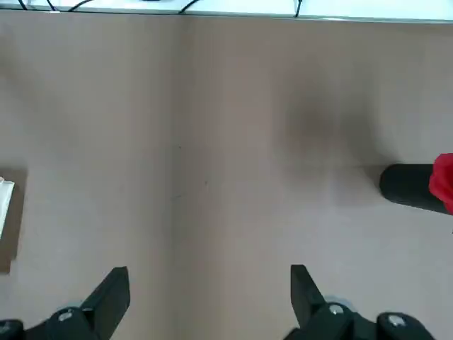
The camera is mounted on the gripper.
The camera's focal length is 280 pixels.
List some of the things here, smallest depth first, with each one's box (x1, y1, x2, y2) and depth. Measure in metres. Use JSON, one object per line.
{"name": "black cylindrical container", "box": [379, 164, 449, 215], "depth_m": 0.548}
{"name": "white plastic object", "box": [0, 177, 14, 238], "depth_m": 0.599}

